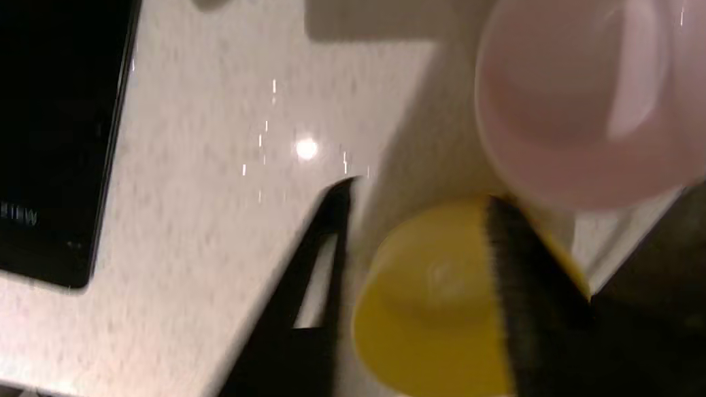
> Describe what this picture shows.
A blurry close view shows dark gripper fingers by a yellow container, with a pink container and a flat black object on a pale, shiny speckled surface.
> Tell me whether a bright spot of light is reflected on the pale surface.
Yes, a bright spot of light is reflected on the surface.
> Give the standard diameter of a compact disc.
A standard compact disc is 12 centimetres in diameter.
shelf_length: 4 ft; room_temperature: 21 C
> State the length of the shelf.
The shelf is 4 ft long.
> Looking at this photo, what's the depth of the spot at (419, 194)?
The spot at (419, 194) lies at roughly 254 mm from the camera.
